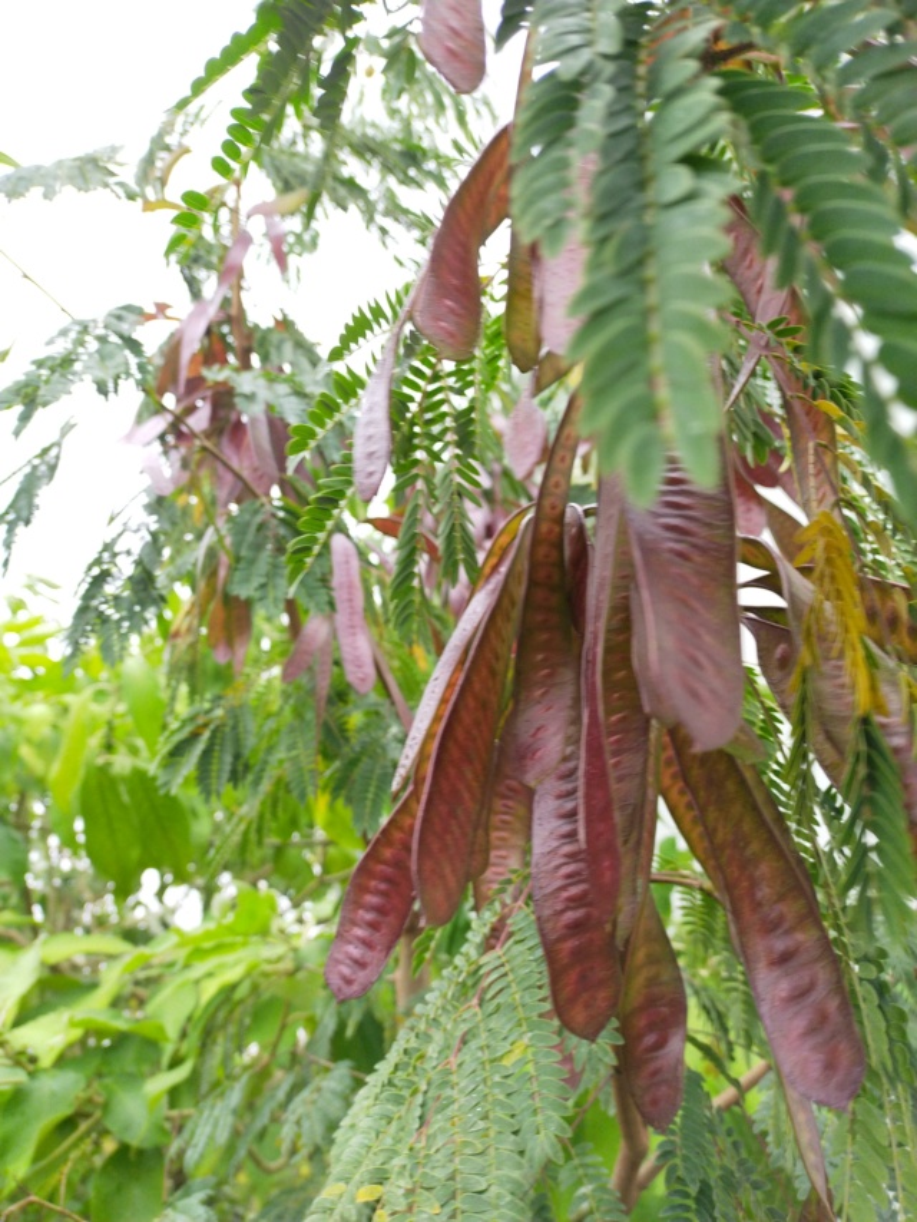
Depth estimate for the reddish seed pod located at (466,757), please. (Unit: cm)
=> 48.3cm
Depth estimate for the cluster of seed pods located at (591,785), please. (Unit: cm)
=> 44.2cm
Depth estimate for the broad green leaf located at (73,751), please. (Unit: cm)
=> 113.5cm
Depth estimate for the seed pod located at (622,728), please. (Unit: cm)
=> 46.6cm
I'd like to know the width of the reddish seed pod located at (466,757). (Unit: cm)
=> 1.6cm
